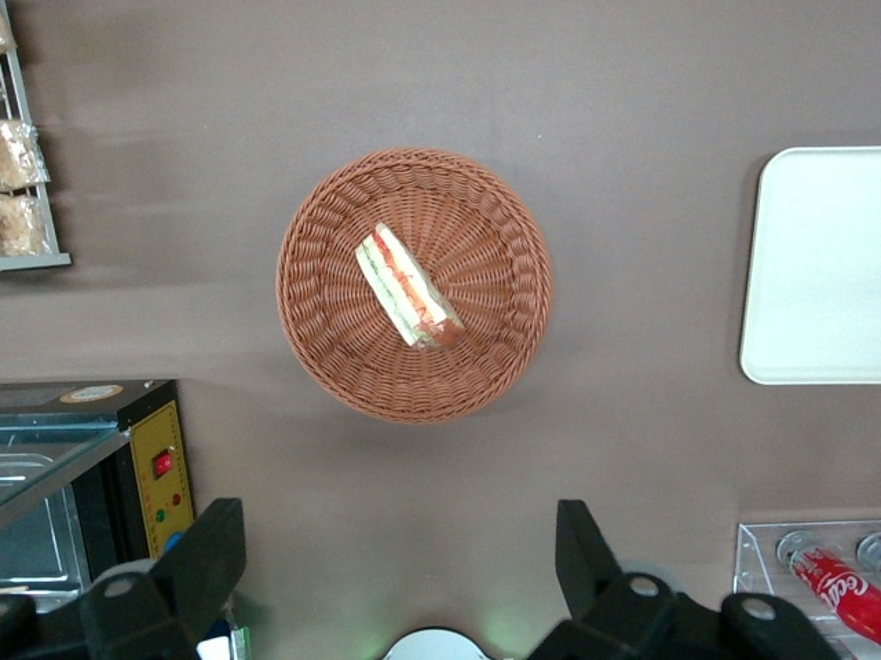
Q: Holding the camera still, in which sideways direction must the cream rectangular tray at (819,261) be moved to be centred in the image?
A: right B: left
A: B
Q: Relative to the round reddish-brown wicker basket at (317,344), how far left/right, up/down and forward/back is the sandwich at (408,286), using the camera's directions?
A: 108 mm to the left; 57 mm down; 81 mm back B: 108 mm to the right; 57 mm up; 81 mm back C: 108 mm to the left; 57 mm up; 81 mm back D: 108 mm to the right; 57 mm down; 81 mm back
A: B
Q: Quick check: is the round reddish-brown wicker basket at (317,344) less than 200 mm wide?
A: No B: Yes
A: A
